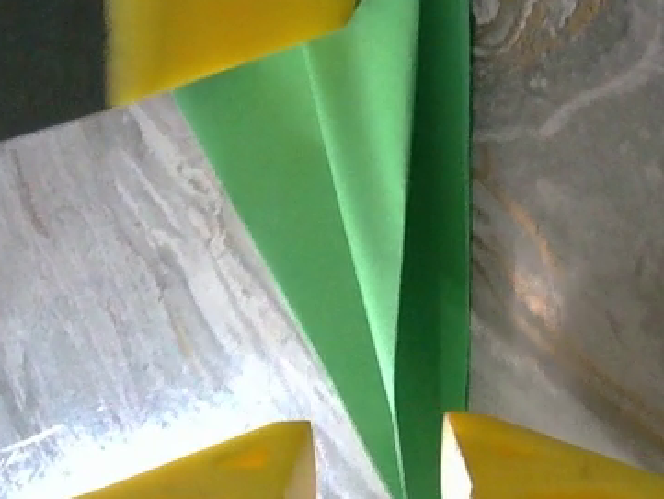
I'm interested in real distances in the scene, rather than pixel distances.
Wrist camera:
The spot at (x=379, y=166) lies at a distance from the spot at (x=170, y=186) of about 7.7 centimeters.
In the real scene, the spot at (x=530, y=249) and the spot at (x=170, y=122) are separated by 9.9 centimeters, point to point.
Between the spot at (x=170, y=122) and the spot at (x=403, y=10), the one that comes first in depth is the spot at (x=403, y=10).
